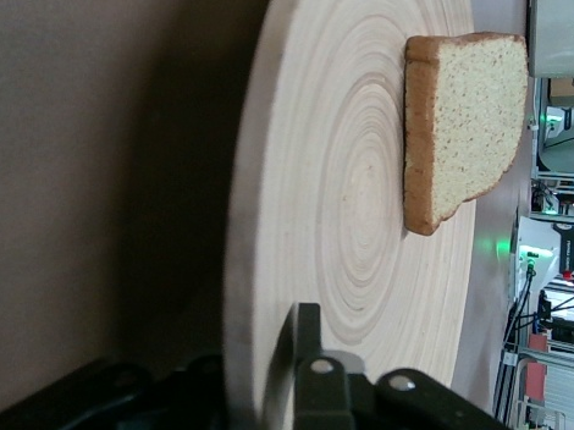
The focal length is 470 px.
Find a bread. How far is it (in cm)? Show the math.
Position in the image: (467, 82)
Edges: (465, 201), (466, 35)
Span in the image = sqrt((466 - 465)^2 + (201 - 35)^2) = 166 px
Physical span: about 10.4 cm
Distance = focal length * physical span / span in the image = 470 * 10.4 / 166 = 29.4 cm
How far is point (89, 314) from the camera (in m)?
0.112
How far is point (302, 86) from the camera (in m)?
0.148
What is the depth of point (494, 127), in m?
0.317
